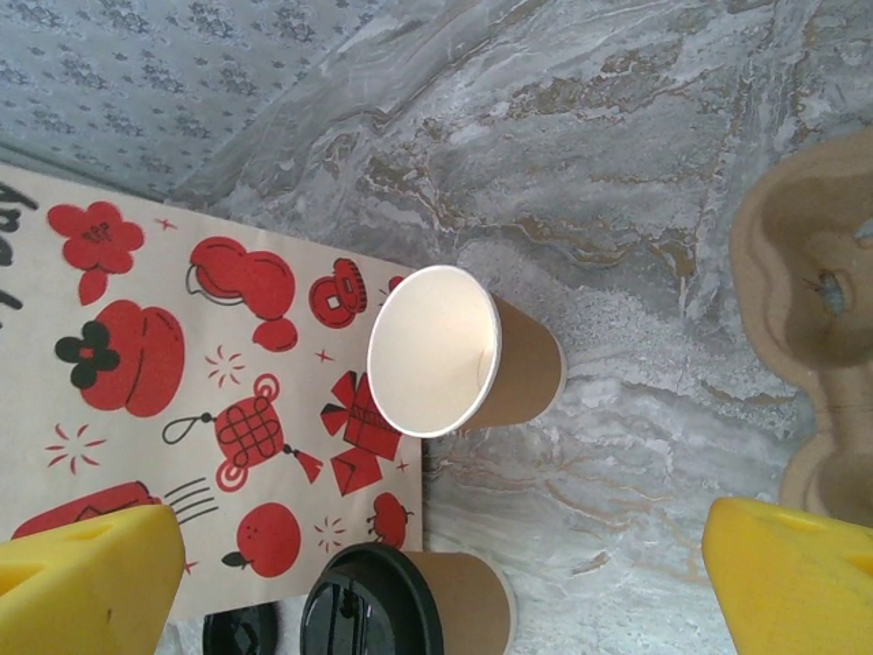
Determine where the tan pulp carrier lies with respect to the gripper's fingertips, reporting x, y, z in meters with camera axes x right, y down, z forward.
(0.162, -0.042, 0.133)

